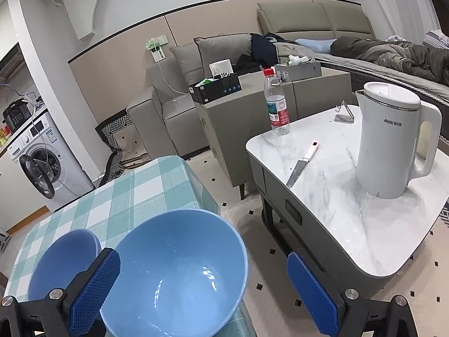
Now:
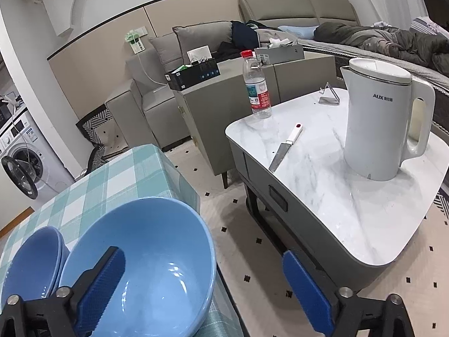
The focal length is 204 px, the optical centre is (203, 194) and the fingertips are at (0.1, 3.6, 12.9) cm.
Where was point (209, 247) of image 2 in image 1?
[243, 254]
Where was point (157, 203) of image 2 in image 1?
[191, 214]
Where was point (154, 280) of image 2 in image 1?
[184, 282]
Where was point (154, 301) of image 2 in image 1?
[184, 300]
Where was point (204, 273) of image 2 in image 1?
[234, 276]
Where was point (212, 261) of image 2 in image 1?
[245, 266]
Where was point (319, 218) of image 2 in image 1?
[330, 232]
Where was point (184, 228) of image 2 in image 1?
[217, 238]
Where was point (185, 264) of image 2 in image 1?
[216, 269]
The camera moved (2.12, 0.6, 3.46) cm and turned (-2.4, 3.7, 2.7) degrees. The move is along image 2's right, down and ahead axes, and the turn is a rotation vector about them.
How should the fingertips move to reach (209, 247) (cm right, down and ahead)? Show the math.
In image 1: (243, 254)
Lens distortion: small
Without the rotation = (243, 254) rotated by (2.4, -3.7, -2.7) degrees = (232, 243)
Disparity in x = 232 - 209 = 23 px
Pixels from centre = 232 - 203 = 29 px
Depth = (focal length * move right - pixels from centre * move ahead) / disparity = (204 * 2.12 - 29 * 3.46) / 23 = (432.48 - 100.34) / 23 = 332.14 / 23 = 14.4 cm
Right of the camera ≈ 0.5 cm
Down from the camera ≈ 3.9 cm
From the fingertips = (right, down, depth) - fingertips = (0.5, 3.9, 14.4) - (0.1, 3.6, 12.9) = (0.4, 0.3, 1.5) cm
Is that point where the fingertips would close? maybe
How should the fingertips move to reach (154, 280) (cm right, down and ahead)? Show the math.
In image 1: (184, 282)
Lens distortion: too large to triangulate
Estimated depth ≈ 21.3 cm
Right of the camera ≈ -5.6 cm
Down from the camera ≈ 9.9 cm
From the fingertips = (right, down, depth) - fingertips = (-5.6, 9.9, 21.3) - (0.1, 3.6, 12.9) = (-5.7, 6.3, 8.4) cm
Is that point where the fingertips would close? no
